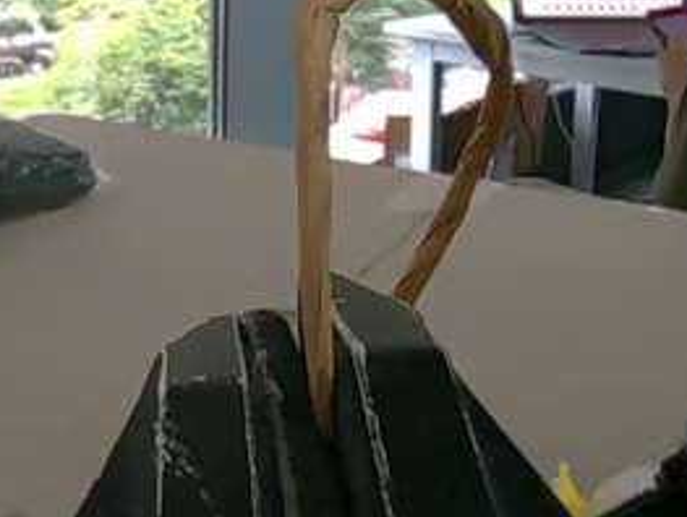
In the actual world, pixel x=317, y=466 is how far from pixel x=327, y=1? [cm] roughly 3 cm
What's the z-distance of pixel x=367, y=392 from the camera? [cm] roughly 7 cm
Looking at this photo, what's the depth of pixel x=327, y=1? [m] roughly 0.08 m
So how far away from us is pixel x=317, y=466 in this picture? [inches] roughly 3 in
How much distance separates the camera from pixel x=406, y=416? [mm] roughly 69 mm
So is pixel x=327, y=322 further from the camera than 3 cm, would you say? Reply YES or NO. YES
